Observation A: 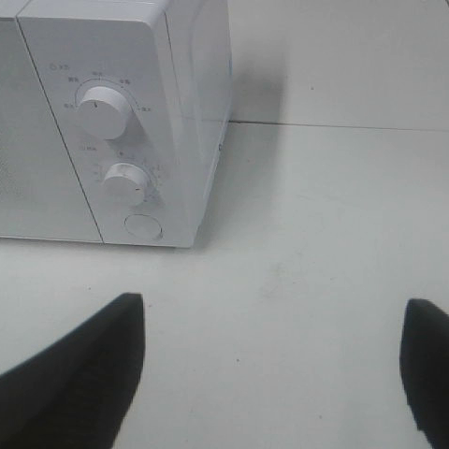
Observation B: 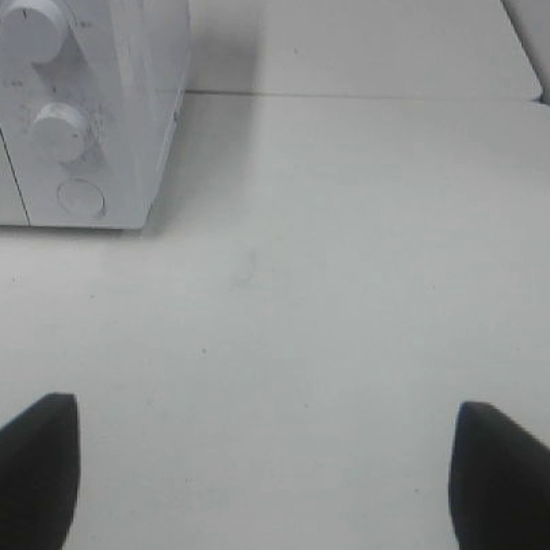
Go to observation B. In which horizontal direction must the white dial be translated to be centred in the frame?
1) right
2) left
1) right

